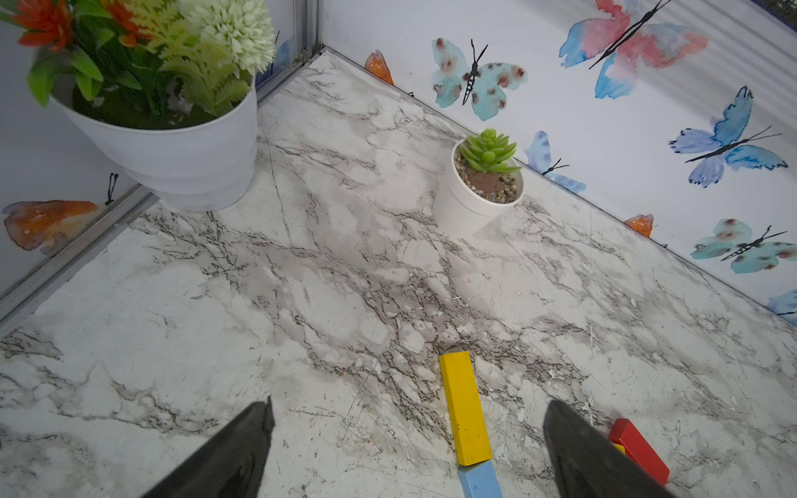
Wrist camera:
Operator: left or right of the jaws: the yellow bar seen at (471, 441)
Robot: Right.
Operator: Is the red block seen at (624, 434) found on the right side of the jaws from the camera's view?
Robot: Yes.
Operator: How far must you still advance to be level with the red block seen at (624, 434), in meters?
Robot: 0.125 m.
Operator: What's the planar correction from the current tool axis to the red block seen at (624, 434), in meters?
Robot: Right 0.242 m, down 0.214 m.
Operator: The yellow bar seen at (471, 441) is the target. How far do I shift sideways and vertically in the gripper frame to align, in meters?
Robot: Right 0.064 m, down 0.173 m.
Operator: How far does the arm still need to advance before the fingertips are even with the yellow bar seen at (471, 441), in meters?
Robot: 0.094 m.
